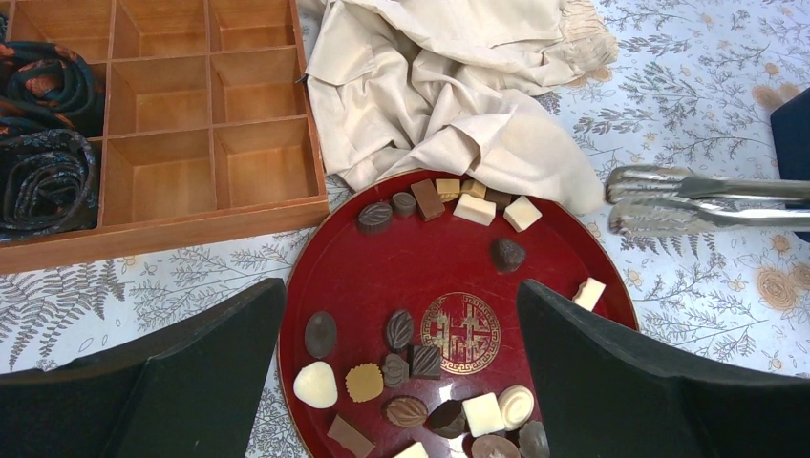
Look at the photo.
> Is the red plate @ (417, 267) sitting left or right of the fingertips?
Right.
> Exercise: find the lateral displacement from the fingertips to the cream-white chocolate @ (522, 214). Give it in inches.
Right: 4.3 in.
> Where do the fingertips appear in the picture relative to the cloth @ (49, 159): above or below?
Below.
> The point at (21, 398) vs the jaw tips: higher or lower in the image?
Lower.
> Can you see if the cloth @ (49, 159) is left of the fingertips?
Yes.
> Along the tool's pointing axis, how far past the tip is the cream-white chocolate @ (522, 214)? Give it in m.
Approximately 0.181 m.
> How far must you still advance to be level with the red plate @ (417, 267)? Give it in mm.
Approximately 133 mm.
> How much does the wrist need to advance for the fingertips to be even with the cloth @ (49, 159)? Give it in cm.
Approximately 17.1 cm.
